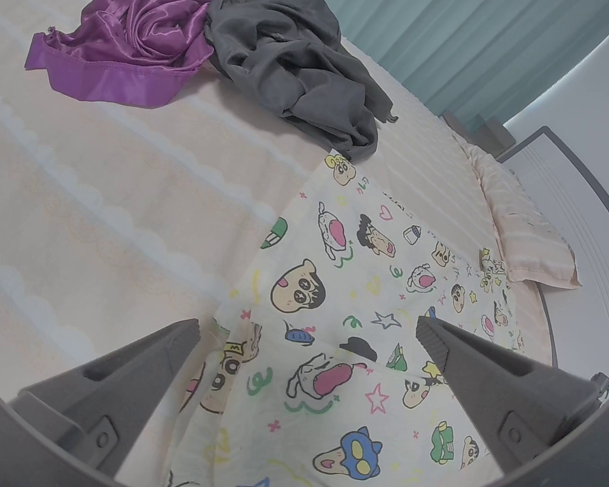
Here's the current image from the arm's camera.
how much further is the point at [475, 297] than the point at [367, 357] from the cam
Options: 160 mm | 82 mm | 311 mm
160 mm
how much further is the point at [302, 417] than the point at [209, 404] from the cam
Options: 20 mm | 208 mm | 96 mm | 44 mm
20 mm
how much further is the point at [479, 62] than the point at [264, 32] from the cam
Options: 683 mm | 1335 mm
683 mm
